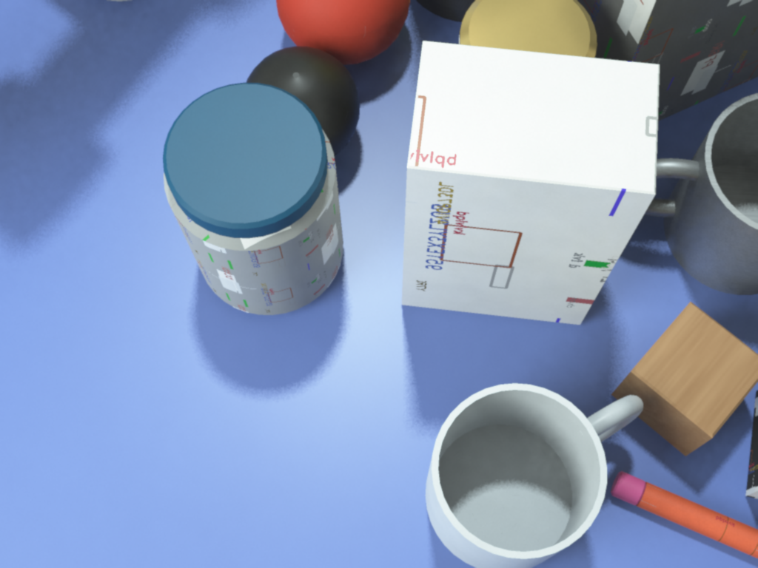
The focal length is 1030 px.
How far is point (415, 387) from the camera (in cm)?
55.7
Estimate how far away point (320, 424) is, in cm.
55.0
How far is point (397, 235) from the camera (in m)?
0.588
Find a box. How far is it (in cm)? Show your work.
Location: (524, 178)
Opposite edges: (407, 173), (653, 198)
Size in pixels = √((653 - 407)² + (198 - 173)²) = 247 px
Physical size ≈ 9.9 cm
Distance from the camera = focal length · physical size / size in pixels = 1030 · 9.9 / 247 = 41.3 cm
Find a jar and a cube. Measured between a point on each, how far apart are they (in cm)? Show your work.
Jar: pixel (255, 196), depth ≈ 46.4 cm
Cube: pixel (691, 379), depth ≈ 50.6 cm
Difference across the image ≈ 22.7 cm
Depth difference = 50.6 - 46.4 = 4.2 cm
Total distance = √(difference across the image² + depth difference²) = √(22.7² + 4.2²) = 23.1 cm
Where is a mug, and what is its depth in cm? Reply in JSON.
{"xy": [705, 211], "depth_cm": 52.4}
